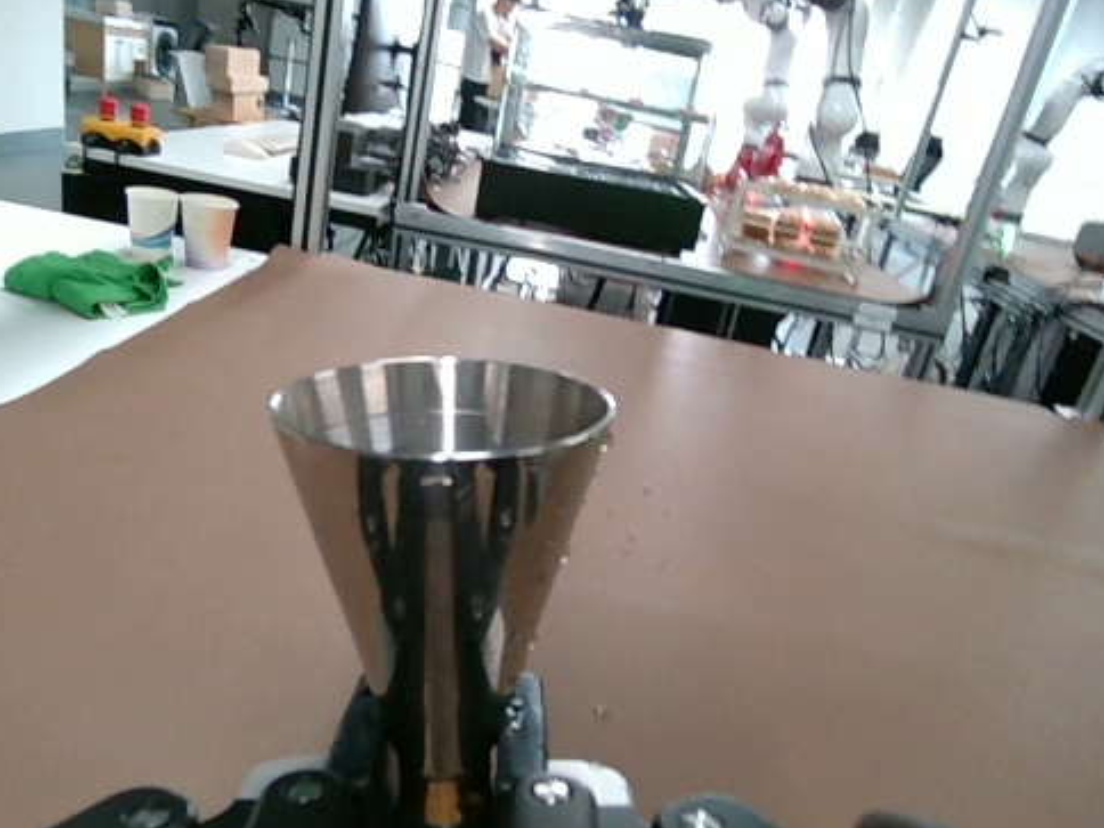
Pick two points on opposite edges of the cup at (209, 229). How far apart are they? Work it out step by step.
Physical size ≈ 9.5 cm
Endpoints: (209, 195), (209, 268)
Size in the image = 268 - 195 = 73 px
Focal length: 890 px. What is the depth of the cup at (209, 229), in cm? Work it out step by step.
Distance from the camera = focal length * physical size / size in the image = 890 * 9.5 / 73 = 115.8 cm
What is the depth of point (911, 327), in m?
1.837
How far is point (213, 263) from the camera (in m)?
1.184
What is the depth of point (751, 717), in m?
0.501
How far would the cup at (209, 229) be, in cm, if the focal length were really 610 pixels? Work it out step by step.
Distance from the camera = focal length * physical size / size in the image = 610 * 9.5 / 73 = 79.4 cm
